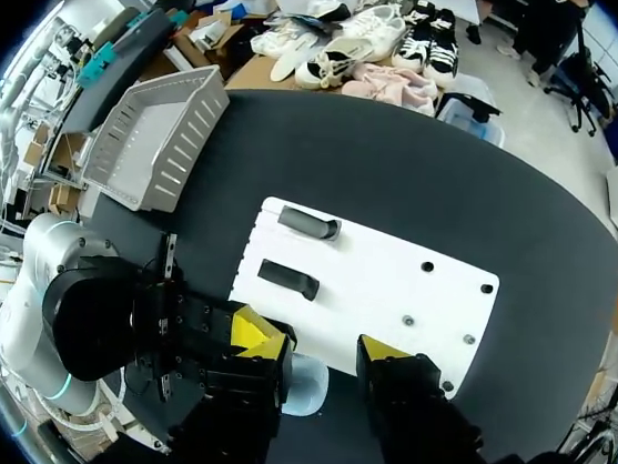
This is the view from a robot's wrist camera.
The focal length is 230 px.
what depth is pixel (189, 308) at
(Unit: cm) Approx. 12.6 centimetres.
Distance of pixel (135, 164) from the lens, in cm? Approx. 38.5 centimetres.
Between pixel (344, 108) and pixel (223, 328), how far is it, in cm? Approx. 30.6 centimetres.
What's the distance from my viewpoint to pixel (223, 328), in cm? Approx. 11.8 centimetres.
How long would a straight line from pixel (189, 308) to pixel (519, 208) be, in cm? Approx. 37.2 centimetres.
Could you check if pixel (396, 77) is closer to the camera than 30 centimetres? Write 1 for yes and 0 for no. 0
